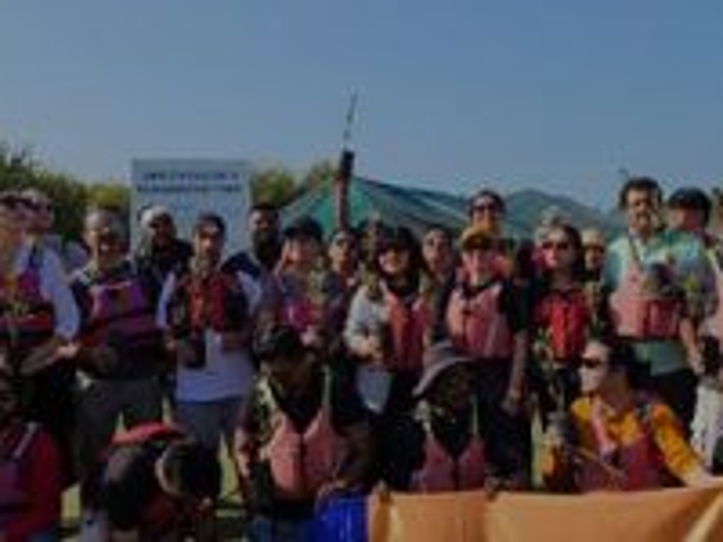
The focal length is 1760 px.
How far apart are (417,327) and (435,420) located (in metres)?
1.03

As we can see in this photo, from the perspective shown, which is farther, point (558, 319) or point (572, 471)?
point (558, 319)

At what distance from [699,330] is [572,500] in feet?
5.09

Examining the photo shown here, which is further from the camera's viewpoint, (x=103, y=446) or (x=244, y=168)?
(x=244, y=168)

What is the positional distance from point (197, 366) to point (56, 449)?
3.88 ft

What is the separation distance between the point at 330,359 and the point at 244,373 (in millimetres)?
452

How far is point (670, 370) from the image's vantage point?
742 centimetres

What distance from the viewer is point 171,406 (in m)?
8.11

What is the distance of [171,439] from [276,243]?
2453 mm

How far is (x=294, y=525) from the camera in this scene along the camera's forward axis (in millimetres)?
6630

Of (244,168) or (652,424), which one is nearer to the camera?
(652,424)

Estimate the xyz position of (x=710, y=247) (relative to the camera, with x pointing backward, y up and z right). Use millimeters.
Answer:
(-7383, 100, 1482)

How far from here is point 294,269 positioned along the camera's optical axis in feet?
27.6

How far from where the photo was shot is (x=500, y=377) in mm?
7578

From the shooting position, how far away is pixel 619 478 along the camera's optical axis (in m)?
6.45

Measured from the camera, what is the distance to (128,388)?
25.3ft

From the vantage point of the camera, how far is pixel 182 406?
7.86 metres

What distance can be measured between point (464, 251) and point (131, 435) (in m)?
1.99

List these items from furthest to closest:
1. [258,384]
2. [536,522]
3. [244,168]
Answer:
[244,168] > [258,384] > [536,522]

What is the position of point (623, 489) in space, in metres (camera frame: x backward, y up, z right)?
(-6.39, -0.80, 0.96)

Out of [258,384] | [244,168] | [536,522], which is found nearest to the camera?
[536,522]

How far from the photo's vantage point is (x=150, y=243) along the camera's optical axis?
8234mm

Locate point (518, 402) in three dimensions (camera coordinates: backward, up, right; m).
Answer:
(-7.42, -0.56, 0.67)
